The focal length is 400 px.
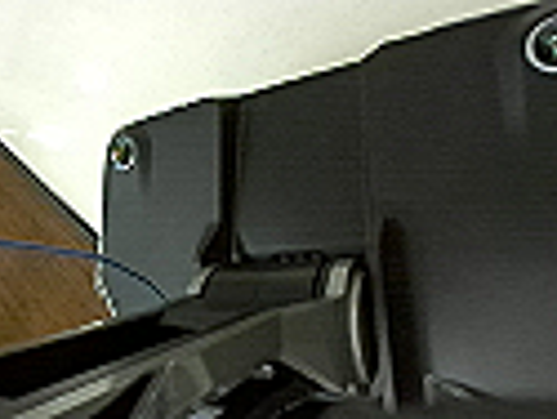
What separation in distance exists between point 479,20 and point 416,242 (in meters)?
0.225

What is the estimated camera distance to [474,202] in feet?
1.320

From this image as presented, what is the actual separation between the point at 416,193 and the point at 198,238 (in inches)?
10.67

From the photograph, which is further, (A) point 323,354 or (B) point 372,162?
(B) point 372,162

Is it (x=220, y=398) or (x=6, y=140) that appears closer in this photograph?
(x=220, y=398)

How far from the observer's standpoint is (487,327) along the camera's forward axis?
39.1 centimetres

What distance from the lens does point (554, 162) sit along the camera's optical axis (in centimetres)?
38.4

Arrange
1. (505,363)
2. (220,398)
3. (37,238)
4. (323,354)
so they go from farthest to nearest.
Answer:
(37,238)
(505,363)
(323,354)
(220,398)

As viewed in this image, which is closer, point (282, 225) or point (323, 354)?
point (323, 354)

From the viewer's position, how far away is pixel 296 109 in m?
0.538

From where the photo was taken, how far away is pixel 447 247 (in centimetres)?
40.4

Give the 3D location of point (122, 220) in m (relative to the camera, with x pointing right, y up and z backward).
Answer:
(-0.237, -0.017, -0.593)

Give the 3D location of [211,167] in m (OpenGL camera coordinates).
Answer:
(-0.089, 0.057, -0.531)

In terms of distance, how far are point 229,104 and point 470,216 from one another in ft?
1.081

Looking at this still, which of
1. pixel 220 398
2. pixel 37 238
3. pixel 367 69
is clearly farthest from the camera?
pixel 37 238

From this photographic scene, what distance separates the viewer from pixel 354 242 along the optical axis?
46.0 cm

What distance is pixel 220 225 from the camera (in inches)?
20.23

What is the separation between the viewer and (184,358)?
19.8cm

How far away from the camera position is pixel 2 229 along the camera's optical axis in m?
1.100

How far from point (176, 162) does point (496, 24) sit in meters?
0.401

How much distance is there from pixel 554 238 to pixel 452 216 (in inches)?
3.32

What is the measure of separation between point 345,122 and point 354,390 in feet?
0.981

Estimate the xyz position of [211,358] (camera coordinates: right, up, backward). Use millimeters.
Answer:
(-38, -84, -223)
